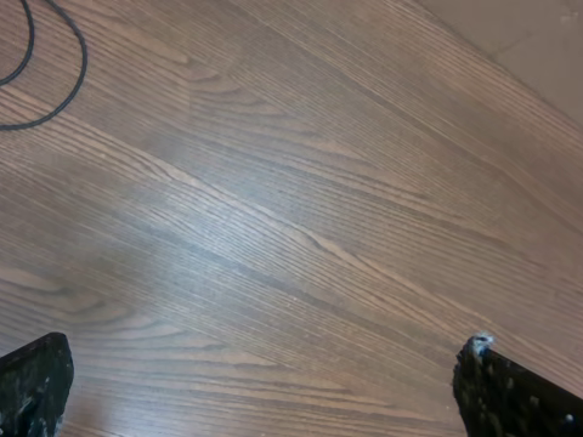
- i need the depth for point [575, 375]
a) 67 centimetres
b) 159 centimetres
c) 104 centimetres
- a
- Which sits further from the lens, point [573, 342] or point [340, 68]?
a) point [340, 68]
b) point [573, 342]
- b
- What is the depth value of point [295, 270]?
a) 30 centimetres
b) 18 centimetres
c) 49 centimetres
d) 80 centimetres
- c
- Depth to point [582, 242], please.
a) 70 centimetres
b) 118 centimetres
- a
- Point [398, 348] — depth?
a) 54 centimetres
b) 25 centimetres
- a
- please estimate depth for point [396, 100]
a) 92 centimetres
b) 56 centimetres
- b
